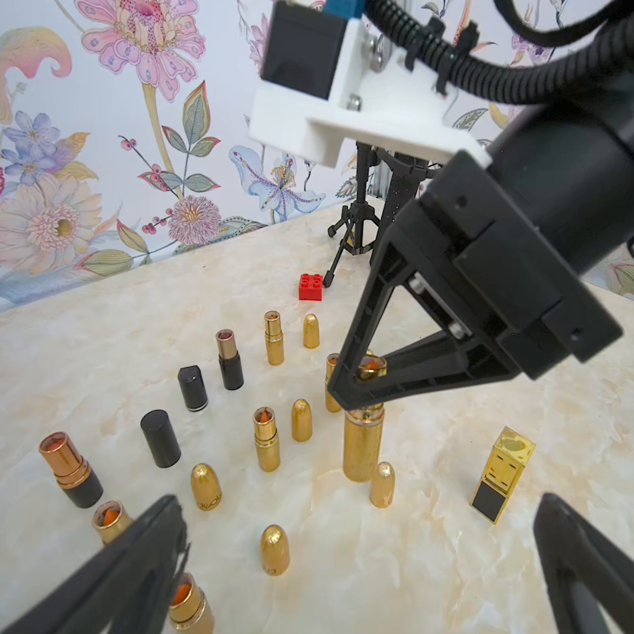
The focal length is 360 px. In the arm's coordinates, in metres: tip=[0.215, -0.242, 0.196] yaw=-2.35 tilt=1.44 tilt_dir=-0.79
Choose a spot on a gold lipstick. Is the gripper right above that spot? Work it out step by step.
Gold lipstick: pixel (267, 439)
Spot straight below the gripper: below the image
Gap right in the image ≈ -0.066 m
Gap up in the image ≈ 0.135 m
Image right, in the arm's axes = (cos(yaw), sin(yaw)) = (cos(-2.35), sin(-2.35)) = (-0.703, -0.711)
Image up, in the arm's axes = (-sin(yaw), cos(yaw)) = (0.711, -0.703)
Move = gap right · image right + gap up · image up = -0.066 · (-0.703, -0.711) + 0.135 · (0.711, -0.703) = (0.142, -0.048) m
New position = tip + move = (0.215, -0.242) + (0.142, -0.048) = (0.357, -0.290) m
Length of the move = √(0.142² + (-0.048)²) = 0.150 m
Lined up (within 0.02 m)? 0.150 ≥ 0.02, so no
